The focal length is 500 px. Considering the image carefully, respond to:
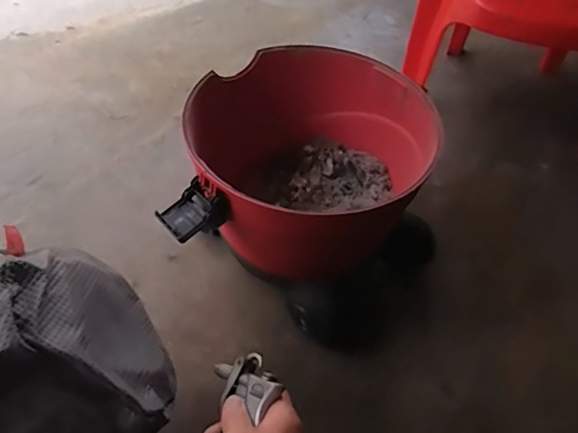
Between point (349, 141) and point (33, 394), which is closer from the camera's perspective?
point (33, 394)

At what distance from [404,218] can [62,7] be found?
1986 millimetres

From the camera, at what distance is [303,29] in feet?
4.947

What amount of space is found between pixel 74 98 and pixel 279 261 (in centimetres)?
91.2

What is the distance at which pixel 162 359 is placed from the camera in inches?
19.53

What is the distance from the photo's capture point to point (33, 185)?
101.7cm

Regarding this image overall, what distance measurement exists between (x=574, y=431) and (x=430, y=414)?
0.212 metres

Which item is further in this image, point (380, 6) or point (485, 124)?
point (380, 6)

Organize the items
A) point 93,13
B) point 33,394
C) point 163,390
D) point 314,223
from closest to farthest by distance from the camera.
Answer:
1. point 33,394
2. point 163,390
3. point 314,223
4. point 93,13

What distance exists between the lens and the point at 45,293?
0.394 metres

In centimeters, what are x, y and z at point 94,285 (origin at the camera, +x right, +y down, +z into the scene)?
(-18.1, 6.4, 46.8)

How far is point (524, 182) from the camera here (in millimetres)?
1064

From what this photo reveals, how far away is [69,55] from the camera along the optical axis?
157.1 centimetres

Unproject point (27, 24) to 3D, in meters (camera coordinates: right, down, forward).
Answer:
(-1.061, -0.779, 2.044)

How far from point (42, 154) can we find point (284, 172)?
0.564m

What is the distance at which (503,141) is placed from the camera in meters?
1.138

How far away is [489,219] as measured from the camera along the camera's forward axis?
986mm

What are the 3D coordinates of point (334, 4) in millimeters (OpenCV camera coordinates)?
(167, -786, 1866)

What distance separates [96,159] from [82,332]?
2.400 ft

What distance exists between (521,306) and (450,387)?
209mm

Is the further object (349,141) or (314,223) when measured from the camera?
(349,141)

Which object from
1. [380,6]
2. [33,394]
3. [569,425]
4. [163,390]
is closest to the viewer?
[33,394]

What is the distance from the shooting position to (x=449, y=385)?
72.9 centimetres
